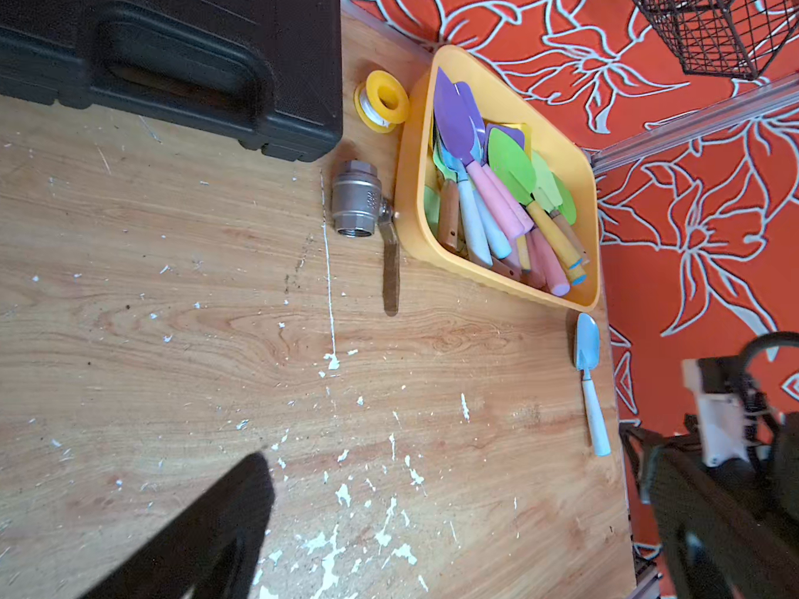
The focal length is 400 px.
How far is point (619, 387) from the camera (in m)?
0.796
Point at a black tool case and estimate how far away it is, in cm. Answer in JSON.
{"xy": [121, 24], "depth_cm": 25.2}
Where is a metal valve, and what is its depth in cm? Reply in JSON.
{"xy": [357, 199], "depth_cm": 36.6}
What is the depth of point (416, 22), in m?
0.519
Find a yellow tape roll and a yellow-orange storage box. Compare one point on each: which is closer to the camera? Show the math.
Yellow tape roll: at (381, 98), depth ≈ 45.7 cm
Yellow-orange storage box: at (412, 182), depth ≈ 39.8 cm
Compare the depths: 39.8 < 45.7
Closer to the camera: yellow-orange storage box
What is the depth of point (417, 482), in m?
0.401
